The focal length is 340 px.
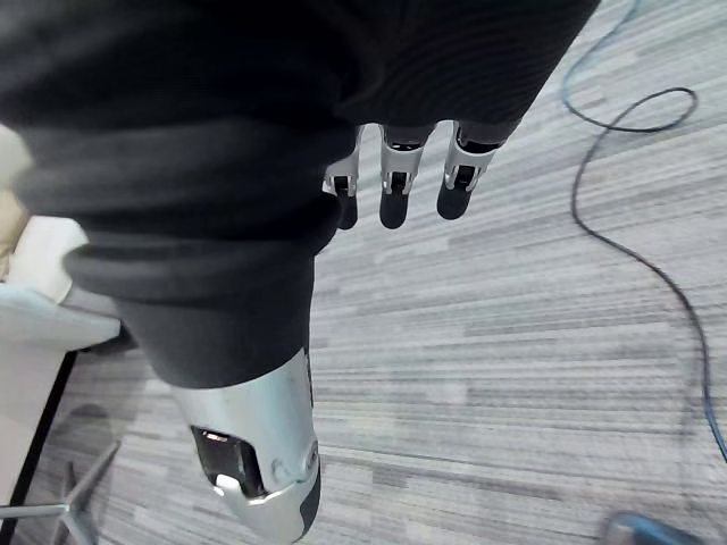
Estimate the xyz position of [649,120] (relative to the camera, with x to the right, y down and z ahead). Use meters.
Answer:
(0.580, -0.323, 0.668)

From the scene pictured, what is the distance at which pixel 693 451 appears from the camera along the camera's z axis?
0.473 meters

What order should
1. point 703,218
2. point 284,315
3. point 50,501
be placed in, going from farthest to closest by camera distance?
point 50,501
point 703,218
point 284,315

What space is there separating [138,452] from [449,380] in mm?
1055

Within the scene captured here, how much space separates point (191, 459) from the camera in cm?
97.6

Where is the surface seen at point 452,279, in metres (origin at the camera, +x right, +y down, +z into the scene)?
(0.217, -0.011, 0.759)

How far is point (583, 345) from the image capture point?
59.5 centimetres

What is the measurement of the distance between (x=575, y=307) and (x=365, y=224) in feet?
1.761

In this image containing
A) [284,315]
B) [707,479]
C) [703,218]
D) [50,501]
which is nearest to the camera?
[284,315]

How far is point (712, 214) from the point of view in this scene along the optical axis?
0.562 metres

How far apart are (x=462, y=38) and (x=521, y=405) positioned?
664 millimetres

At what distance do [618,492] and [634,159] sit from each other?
591mm

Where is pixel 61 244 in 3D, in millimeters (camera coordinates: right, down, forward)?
(-991, -134, 1151)

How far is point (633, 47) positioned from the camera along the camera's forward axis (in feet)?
2.436

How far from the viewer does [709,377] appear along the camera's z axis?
0.494 metres

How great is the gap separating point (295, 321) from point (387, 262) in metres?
0.804

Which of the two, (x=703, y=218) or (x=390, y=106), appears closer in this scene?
(x=390, y=106)

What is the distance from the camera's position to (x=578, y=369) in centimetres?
58.6

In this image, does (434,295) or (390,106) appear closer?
(390,106)

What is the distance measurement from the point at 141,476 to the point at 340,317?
833mm

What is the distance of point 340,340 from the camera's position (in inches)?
33.51

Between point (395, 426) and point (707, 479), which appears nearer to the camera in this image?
point (707, 479)

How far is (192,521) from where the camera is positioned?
0.891 meters
